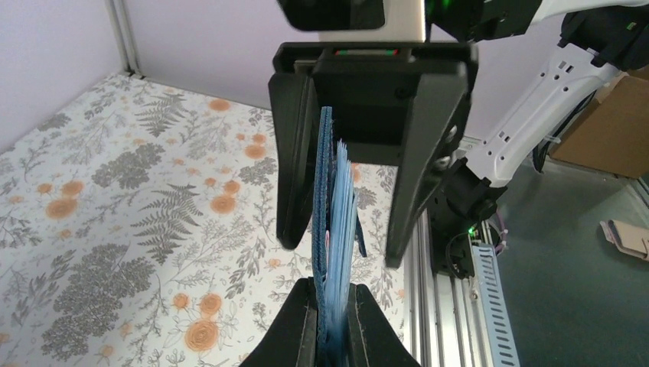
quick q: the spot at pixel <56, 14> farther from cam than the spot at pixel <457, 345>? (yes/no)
yes
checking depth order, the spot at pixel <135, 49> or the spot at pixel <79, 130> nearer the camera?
spot at pixel <79, 130>
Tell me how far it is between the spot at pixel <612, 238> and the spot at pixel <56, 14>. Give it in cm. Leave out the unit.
113.8
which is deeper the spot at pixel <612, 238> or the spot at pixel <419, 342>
spot at pixel <612, 238>
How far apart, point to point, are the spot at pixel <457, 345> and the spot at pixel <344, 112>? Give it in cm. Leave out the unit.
43.2
